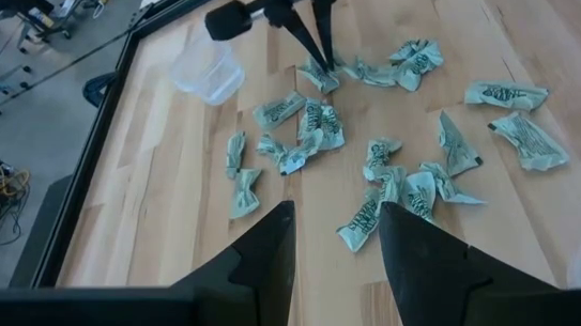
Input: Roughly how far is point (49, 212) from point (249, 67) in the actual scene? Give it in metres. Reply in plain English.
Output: A string stretched from point (49, 212) to point (249, 67) would measure 2.334 m.
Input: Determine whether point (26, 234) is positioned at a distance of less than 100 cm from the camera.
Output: no
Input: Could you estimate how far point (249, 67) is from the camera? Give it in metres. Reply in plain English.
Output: From the viewpoint of this photo, point (249, 67) is 0.489 m away.
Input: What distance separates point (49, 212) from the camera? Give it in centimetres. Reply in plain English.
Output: Point (49, 212) appears at a camera distance of 225.3 cm.
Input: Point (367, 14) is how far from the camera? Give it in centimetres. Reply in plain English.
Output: Point (367, 14) lies at roughly 42.2 cm from the camera.
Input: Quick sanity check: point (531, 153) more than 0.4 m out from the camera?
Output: no
